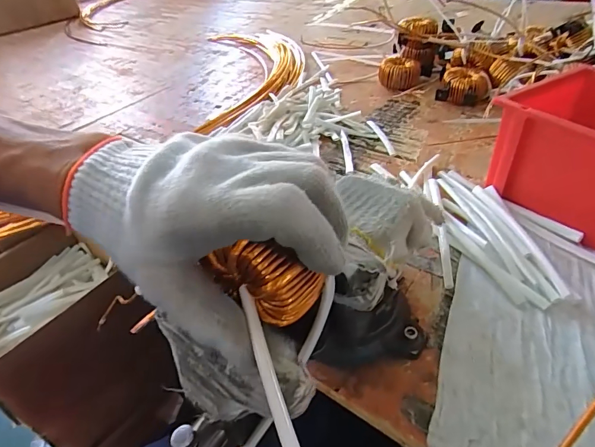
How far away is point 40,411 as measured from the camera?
76.0 cm

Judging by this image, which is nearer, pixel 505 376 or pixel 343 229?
pixel 343 229

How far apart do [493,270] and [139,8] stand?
5.285ft

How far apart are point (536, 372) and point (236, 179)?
11.33 inches

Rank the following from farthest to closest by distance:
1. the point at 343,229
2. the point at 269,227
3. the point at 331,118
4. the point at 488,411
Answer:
the point at 331,118 → the point at 488,411 → the point at 343,229 → the point at 269,227

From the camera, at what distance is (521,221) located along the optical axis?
434mm

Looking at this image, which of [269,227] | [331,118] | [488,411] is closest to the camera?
[269,227]

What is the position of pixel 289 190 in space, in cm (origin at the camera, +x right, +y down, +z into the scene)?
(-0.4, -1.5, 17.9)

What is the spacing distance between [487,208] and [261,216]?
1.181 feet

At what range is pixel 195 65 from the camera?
95.4 centimetres

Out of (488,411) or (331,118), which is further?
(331,118)

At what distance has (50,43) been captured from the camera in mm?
1335

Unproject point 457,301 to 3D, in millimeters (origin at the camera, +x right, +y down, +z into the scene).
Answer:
(150, 73, 365)

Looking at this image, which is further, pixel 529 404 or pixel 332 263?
pixel 529 404

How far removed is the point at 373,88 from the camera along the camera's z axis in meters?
0.755

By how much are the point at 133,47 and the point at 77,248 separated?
59.7 cm

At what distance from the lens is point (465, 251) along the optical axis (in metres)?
0.406

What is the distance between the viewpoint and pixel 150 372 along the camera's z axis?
0.852 m

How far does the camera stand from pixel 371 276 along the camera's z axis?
24.0 centimetres

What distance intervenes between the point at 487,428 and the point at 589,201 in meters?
0.249

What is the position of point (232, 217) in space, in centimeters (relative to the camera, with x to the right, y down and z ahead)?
(-2.9, -0.3, 17.6)

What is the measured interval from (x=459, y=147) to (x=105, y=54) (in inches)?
40.03

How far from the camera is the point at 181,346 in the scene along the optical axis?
22.8 centimetres
